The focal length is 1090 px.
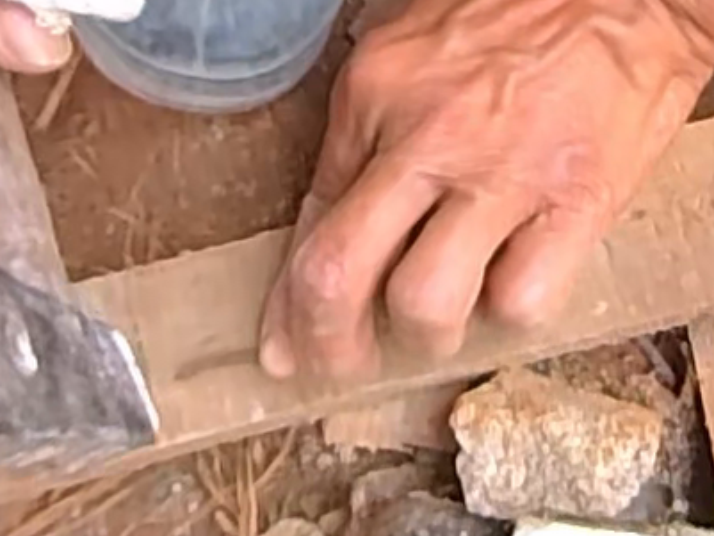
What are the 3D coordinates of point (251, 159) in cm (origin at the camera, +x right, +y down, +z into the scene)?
(-3.2, -3.6, 37.7)

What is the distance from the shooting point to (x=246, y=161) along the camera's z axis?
1.241ft

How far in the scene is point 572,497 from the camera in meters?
0.309

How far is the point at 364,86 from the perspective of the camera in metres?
0.282

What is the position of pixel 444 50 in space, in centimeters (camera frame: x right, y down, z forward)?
(2.2, -5.5, 27.8)

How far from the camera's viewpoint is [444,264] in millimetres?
270

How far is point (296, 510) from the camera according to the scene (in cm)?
36.4

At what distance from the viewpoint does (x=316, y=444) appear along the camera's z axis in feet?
1.189

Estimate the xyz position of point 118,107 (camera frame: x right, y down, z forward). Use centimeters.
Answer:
(-7.7, -5.5, 39.8)

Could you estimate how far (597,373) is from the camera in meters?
0.335

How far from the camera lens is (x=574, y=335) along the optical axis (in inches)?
12.10

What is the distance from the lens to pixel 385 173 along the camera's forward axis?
0.275 meters
